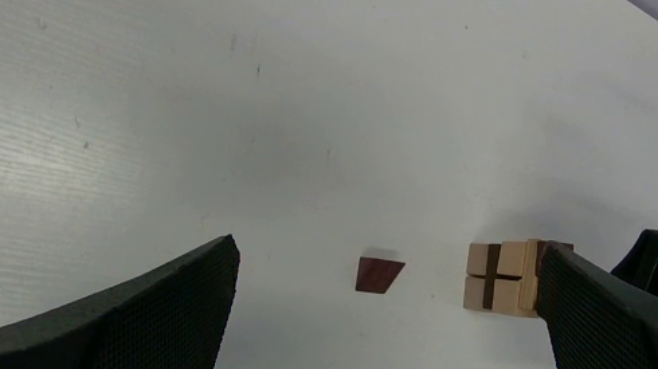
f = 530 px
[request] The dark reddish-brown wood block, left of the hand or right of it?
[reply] left
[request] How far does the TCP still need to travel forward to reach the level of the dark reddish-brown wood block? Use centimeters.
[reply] 14.2
